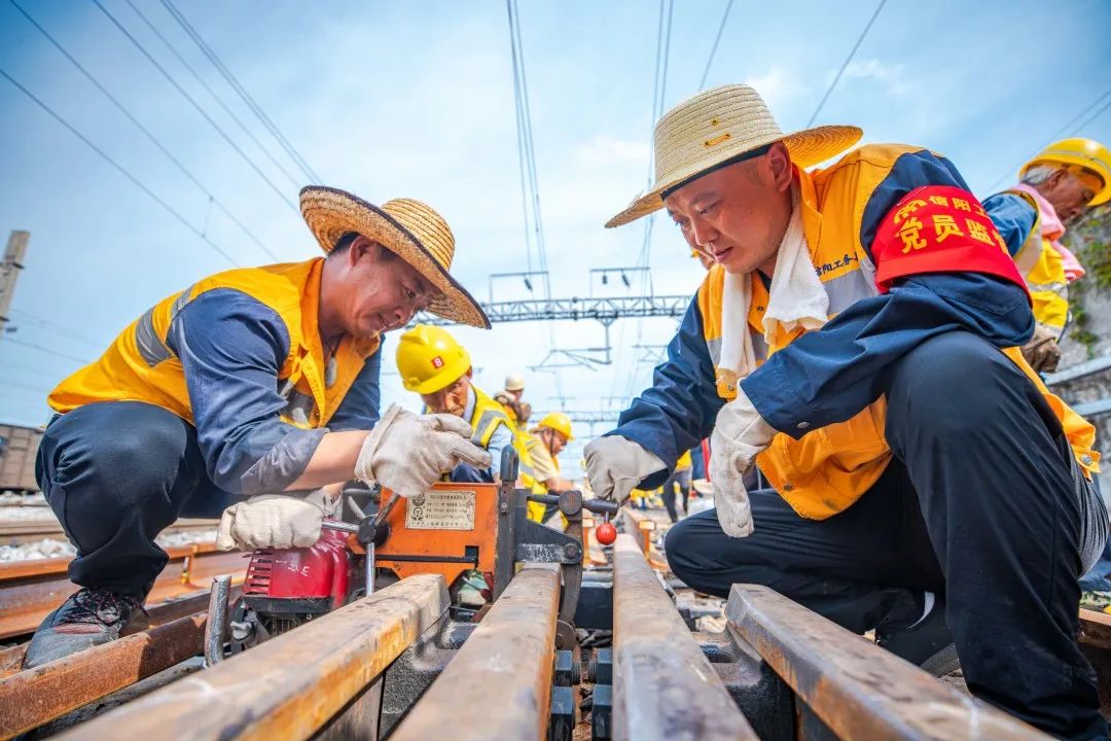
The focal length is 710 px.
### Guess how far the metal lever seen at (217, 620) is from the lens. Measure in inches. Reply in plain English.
From the viewpoint of this photo, the metal lever seen at (217, 620) is 38.8 in away.

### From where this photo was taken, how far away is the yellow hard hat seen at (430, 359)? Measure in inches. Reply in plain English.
Along the camera's viewing axis, the yellow hard hat seen at (430, 359) is 96.3 in out.

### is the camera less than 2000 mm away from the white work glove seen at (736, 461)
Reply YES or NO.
YES.

